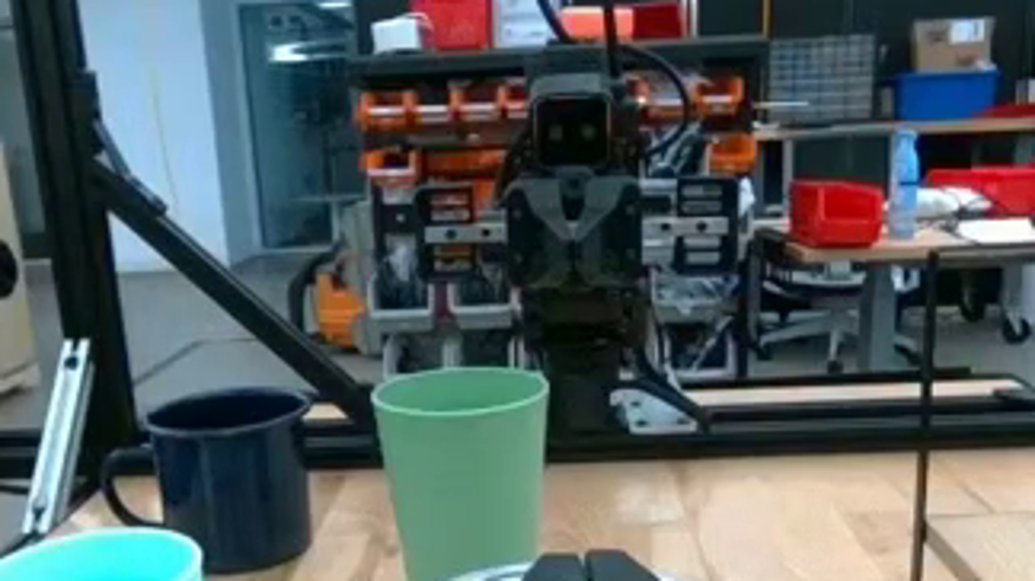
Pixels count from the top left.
<question>To make the black mug at pixel (250, 474) bump the green cup at pixel (467, 534) by a sideways shove, should the shove go rightward or leftward, as the camera sees it?</question>
<answer>rightward</answer>
<question>When passing the black mug at pixel (250, 474) over to the green cup at pixel (467, 534), does the object travel rightward in the photo?</question>
<answer>yes</answer>
